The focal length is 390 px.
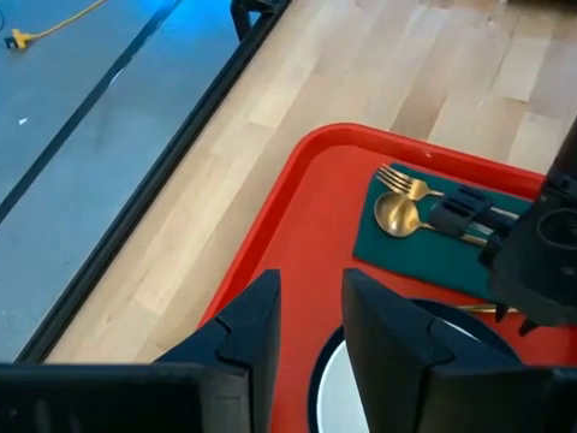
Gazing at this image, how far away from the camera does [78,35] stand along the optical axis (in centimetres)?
209.2

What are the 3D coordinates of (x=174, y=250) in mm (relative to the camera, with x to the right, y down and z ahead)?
(-141, 43, 477)

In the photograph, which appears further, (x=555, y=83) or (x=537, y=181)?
(x=555, y=83)

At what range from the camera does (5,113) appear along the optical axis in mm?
1900

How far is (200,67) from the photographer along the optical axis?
1848mm

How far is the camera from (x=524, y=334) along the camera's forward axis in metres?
0.365

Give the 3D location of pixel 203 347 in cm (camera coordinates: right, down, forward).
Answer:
(-1.4, 2.1, 6.3)

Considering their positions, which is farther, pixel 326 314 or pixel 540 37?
pixel 540 37

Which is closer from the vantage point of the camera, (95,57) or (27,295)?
(27,295)

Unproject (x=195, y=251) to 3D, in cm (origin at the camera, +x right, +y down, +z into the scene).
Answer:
(-11.5, 4.4, 47.2)

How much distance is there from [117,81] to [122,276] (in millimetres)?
1720

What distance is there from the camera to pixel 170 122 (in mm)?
1717

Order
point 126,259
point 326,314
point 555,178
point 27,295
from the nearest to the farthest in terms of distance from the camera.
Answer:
point 555,178, point 326,314, point 126,259, point 27,295

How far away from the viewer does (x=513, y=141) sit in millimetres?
478

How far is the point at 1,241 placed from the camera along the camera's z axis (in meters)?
1.564

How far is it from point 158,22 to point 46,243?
128.9 cm

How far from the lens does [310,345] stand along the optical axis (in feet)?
1.328

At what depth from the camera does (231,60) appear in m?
0.588

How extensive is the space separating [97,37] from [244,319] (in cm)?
244.1

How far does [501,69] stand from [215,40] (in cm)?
167.8

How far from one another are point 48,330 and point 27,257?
132.2 centimetres

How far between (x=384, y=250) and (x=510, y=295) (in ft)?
0.574

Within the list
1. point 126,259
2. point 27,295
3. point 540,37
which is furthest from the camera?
point 27,295
